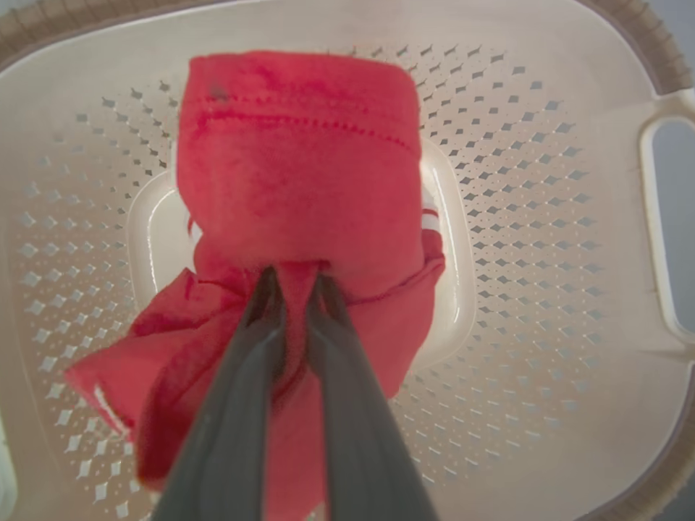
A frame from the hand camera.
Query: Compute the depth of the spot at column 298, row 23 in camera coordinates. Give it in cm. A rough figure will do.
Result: About 14 cm.
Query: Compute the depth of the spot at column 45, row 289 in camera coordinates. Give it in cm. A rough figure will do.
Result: About 15 cm.
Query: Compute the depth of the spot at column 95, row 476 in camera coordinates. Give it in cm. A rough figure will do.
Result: About 15 cm.
